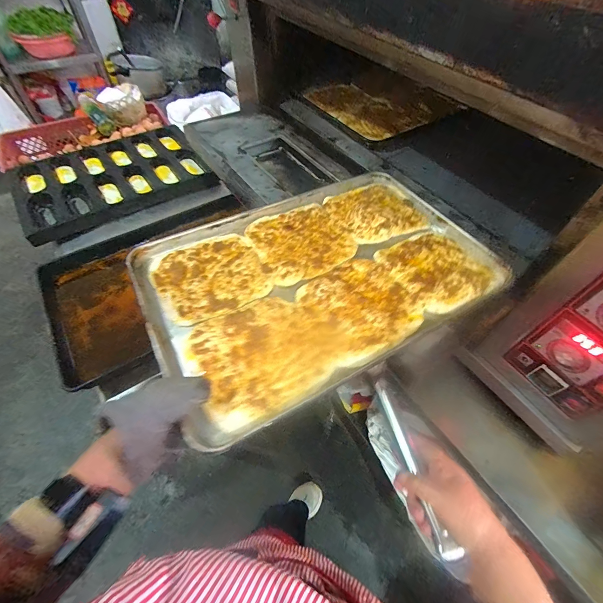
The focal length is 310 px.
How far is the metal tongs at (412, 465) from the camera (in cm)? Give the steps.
Endpoints: (376, 382), (455, 562)
Actual size ≈ 24.9 cm
Apparent size = √((455 - 376)² + (562 - 382)²) = 197 px
Distance from the camera = focal length · actual size / apparent size = 310 · 24.9 / 197 = 39.2 cm
